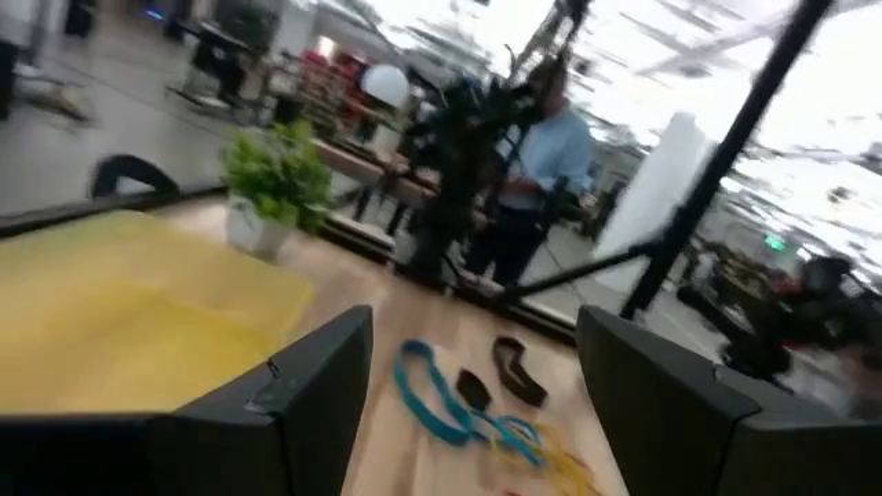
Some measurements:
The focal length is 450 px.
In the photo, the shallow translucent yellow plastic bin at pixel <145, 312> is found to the left of the gripper.
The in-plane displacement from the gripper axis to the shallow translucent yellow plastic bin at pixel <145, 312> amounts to 27.4 centimetres left and 12.8 centimetres down.
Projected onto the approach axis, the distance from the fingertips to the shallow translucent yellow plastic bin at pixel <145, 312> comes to 25.1 centimetres.
